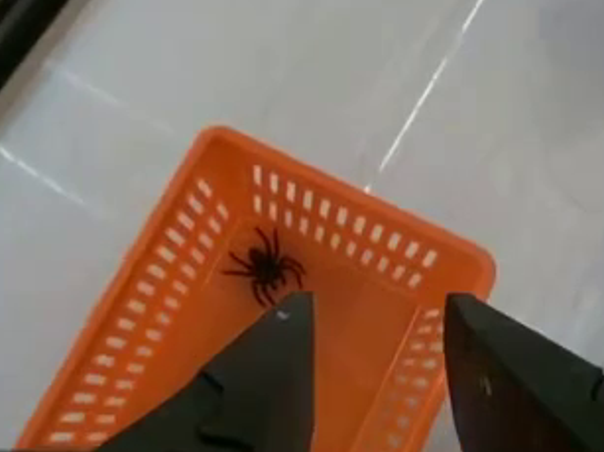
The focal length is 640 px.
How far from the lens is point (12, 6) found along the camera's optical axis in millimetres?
292

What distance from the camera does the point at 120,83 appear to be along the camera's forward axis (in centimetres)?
29.6

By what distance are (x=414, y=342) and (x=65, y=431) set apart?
0.130 metres

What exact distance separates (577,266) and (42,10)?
26.9 cm

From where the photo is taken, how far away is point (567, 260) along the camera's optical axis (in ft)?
0.884

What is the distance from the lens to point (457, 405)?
9.6 cm

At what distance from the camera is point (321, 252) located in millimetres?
266

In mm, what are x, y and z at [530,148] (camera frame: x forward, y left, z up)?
(282, -103, 35)

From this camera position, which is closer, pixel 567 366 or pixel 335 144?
pixel 567 366

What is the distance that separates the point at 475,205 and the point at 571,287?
53 mm

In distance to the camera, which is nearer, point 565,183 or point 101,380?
point 101,380

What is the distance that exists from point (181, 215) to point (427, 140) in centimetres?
11.8

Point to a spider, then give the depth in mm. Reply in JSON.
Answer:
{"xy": [262, 266], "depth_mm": 266}

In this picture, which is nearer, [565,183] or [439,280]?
[439,280]

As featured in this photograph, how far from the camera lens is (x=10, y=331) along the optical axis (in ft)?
0.887

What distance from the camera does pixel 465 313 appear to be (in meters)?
0.096

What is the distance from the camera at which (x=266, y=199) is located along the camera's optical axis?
9.99 inches

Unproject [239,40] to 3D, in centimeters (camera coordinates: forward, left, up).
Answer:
(30.0, 2.9, 8.8)
